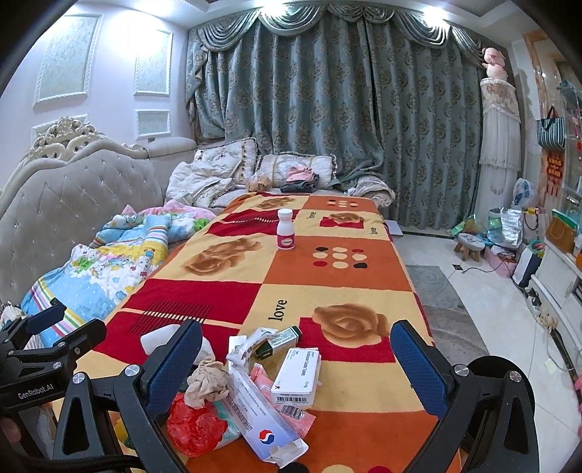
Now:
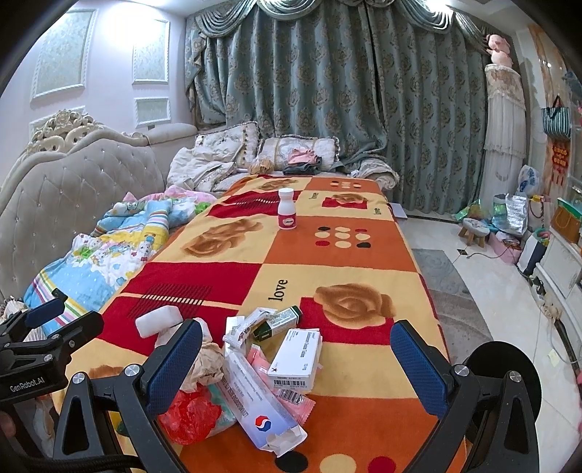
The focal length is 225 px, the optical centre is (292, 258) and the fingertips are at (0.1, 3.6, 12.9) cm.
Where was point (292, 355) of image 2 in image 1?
[293, 373]
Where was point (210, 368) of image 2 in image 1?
[217, 385]
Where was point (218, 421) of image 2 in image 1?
[224, 435]
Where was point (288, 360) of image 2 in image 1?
[290, 378]
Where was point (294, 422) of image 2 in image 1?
[295, 435]
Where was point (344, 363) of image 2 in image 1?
[342, 380]
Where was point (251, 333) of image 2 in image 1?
[253, 352]
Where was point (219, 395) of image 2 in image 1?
[223, 410]
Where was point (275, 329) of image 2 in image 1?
[275, 348]
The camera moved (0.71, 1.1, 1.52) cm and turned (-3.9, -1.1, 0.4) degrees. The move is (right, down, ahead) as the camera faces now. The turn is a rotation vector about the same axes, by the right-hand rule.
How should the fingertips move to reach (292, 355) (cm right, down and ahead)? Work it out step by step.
Same point in image 1: (293, 373)
Lens distortion: small
Without the rotation = (293, 373) rotated by (3.9, 1.1, -0.4) degrees = (298, 354)
Parallax in x = 298 - 292 = 6 px, too small to triangulate
Depth by eye ≈ 22.8 cm
Right of the camera ≈ 0.0 cm
Down from the camera ≈ 10.5 cm
Offset = (right, down, depth) - fingertips = (0.0, 10.5, 22.8) - (0.1, 3.6, 12.9) = (-0.1, 6.9, 9.9) cm
Between the fingers? no
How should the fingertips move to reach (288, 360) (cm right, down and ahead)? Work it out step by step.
Same point in image 1: (290, 378)
Lens distortion: too large to triangulate
Depth by eye ≈ 21.9 cm
Right of the camera ≈ -0.4 cm
Down from the camera ≈ 10.7 cm
Offset = (right, down, depth) - fingertips = (-0.4, 10.7, 21.9) - (0.1, 3.6, 12.9) = (-0.5, 7.1, 9.0) cm
Between the fingers? no
